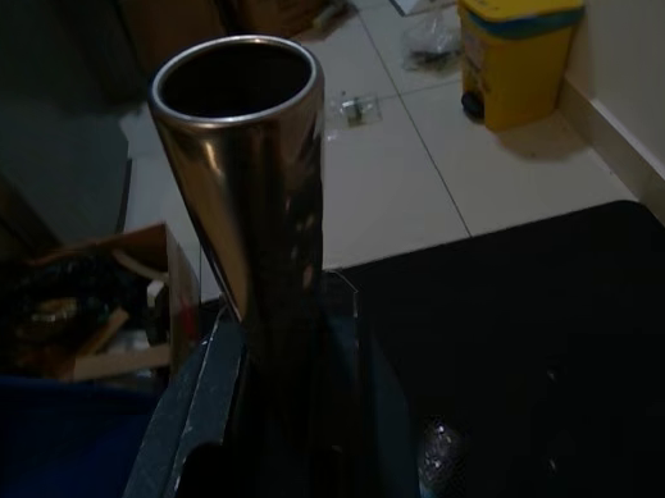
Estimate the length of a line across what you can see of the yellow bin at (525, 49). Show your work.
Real span ≈ 21.5 cm
Edge pixels: (464, 53), (568, 47)
Span in pixels = √((568 - 464)² + (53 - 47)²) = 104 px
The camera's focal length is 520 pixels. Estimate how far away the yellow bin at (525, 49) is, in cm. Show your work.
Distance = focal length × real span / span in pixels = 520 × 21.5 / 104 = 107.5 cm
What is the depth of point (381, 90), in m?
1.387
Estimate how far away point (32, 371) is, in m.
0.727
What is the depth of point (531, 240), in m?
0.968
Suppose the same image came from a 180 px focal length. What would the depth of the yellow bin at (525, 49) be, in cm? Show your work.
Distance = focal length × real span / span in pixels = 180 × 21.5 / 104 = 37.2 cm
